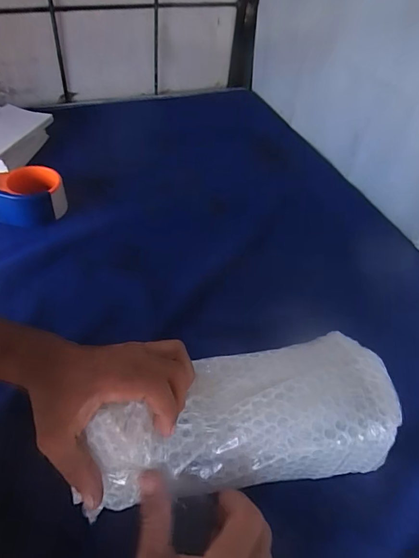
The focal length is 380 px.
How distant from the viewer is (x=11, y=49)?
0.696 m

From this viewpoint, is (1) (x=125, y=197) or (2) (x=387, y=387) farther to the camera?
(1) (x=125, y=197)

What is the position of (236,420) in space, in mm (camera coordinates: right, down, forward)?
(22, 114, 320)

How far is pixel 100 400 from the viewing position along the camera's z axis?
0.289 meters

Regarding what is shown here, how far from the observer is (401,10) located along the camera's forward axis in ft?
1.752

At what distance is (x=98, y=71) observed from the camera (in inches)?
31.39

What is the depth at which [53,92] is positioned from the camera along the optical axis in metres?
0.777

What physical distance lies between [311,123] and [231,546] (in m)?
0.790

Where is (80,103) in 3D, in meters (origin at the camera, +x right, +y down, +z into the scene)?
(-0.282, -0.386, 0.815)

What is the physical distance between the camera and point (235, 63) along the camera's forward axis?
915mm

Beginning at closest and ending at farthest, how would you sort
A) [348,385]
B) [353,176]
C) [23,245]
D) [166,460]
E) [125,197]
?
[166,460], [348,385], [23,245], [125,197], [353,176]

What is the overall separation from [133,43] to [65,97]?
0.187 metres

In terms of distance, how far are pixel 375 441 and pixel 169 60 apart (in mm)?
887

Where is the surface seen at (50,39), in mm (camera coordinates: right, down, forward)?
(-310, -468, 716)

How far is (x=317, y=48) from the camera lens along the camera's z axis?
769 millimetres

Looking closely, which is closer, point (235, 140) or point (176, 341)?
point (176, 341)

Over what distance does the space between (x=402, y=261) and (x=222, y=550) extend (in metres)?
0.499

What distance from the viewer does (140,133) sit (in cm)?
81.8

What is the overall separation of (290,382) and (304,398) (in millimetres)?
17

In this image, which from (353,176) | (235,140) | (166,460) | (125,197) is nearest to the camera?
(166,460)

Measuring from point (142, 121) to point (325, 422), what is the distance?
0.728m

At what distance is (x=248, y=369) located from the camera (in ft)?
1.157
